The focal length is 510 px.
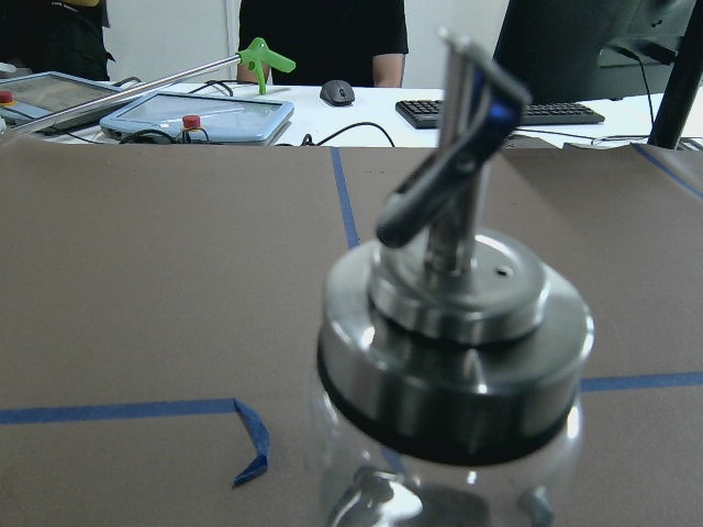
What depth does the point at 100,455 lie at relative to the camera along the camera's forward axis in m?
0.251

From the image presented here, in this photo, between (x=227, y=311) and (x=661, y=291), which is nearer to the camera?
(x=227, y=311)

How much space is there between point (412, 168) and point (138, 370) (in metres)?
0.383

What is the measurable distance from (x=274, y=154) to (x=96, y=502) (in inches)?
17.15

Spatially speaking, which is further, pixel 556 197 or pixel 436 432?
pixel 556 197

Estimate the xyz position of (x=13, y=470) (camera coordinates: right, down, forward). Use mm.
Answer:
(-162, 100, 241)

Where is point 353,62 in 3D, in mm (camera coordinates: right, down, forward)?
(1, -560, 1422)

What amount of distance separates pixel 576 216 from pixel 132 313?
0.410 meters

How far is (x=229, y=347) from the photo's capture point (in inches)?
12.63

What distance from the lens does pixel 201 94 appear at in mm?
1023

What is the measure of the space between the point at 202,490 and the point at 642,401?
0.829ft

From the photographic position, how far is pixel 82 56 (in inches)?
50.52

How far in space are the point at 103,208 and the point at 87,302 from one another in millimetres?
144

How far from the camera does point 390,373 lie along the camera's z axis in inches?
5.17

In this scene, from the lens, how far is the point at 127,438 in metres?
0.260

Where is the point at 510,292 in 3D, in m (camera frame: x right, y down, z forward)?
(0.042, 0.008, 0.137)

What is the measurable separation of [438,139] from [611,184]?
1.715 ft

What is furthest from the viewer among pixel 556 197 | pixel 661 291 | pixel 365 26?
pixel 365 26

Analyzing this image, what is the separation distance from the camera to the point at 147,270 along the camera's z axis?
0.385m

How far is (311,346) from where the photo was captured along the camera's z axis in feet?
1.067

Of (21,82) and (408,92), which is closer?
(21,82)

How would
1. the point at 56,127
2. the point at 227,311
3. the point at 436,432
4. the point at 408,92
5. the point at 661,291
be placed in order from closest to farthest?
the point at 436,432, the point at 227,311, the point at 661,291, the point at 56,127, the point at 408,92

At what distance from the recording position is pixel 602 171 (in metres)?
0.605
